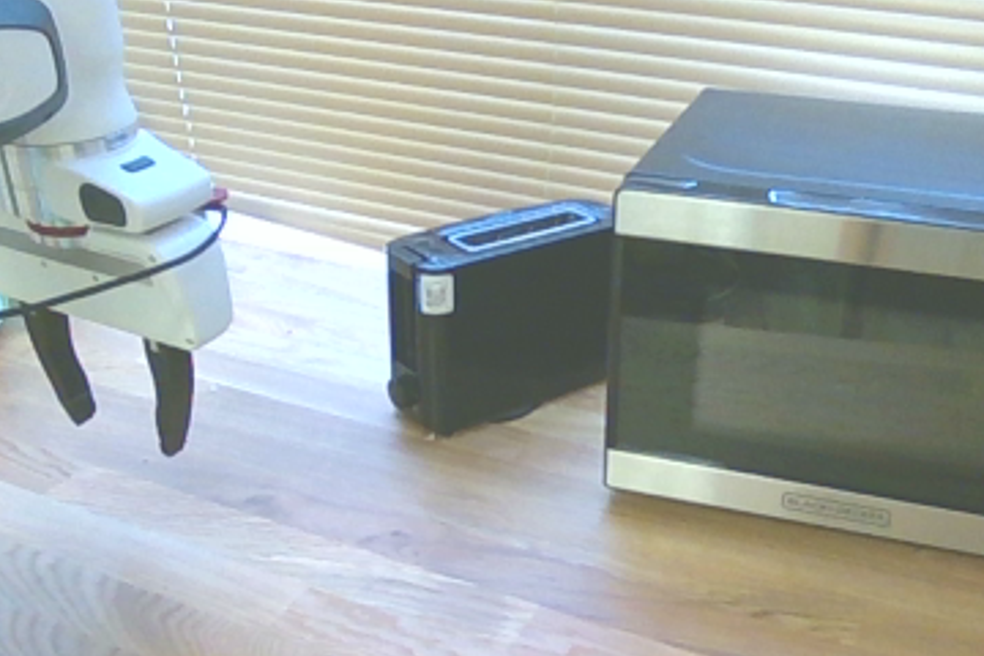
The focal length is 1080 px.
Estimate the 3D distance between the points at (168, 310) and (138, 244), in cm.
4.5
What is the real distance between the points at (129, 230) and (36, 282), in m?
0.124
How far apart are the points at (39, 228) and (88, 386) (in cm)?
15.0
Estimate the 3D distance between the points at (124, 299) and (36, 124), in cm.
12.9
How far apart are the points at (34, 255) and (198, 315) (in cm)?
13.0
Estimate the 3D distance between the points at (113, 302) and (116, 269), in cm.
2.3
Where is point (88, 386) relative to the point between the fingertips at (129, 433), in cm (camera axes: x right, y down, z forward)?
-3.3, -3.3, 0.9
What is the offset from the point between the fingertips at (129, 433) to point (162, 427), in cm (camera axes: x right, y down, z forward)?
3.7, -0.4, -3.8
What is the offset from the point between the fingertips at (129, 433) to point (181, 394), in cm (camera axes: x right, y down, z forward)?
5.1, -2.6, -4.1
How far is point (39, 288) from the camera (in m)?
0.700
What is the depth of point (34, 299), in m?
0.710
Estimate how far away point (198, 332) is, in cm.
65.3
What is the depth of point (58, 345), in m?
0.736
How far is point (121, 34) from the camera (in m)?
0.622
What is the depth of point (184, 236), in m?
0.638
